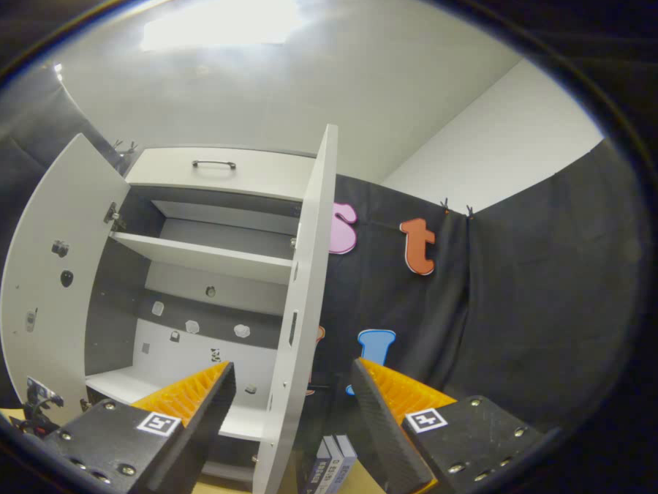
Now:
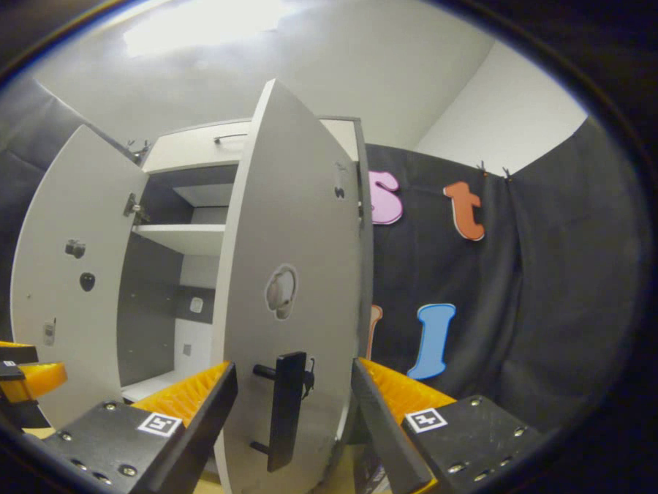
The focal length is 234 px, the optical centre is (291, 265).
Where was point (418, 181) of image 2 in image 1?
[377, 215]
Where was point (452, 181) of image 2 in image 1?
[411, 218]
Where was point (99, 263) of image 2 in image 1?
[78, 263]
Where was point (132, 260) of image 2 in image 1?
[106, 262]
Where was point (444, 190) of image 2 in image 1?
[400, 226]
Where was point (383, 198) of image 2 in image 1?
[340, 229]
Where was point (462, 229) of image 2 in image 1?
[411, 263]
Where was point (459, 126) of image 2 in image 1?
[435, 163]
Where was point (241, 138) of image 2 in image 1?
[217, 166]
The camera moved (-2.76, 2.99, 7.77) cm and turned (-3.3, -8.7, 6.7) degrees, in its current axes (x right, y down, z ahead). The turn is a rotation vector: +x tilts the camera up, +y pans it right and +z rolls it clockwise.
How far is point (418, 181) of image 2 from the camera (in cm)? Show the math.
Same point in image 1: (377, 215)
Lens distortion: too large to triangulate
Depth ≈ 73.9 cm
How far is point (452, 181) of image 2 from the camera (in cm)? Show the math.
Same point in image 1: (411, 218)
Lens distortion: too large to triangulate
Depth ≈ 71.3 cm
